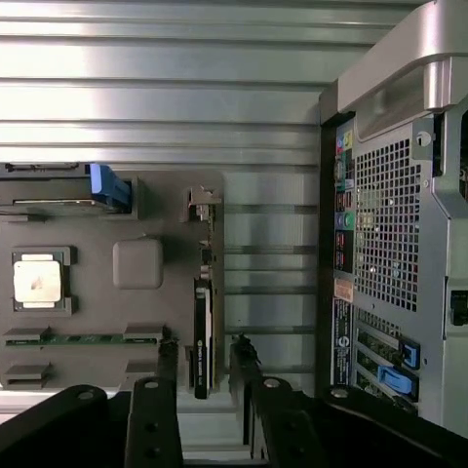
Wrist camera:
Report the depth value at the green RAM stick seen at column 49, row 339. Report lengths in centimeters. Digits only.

35.0

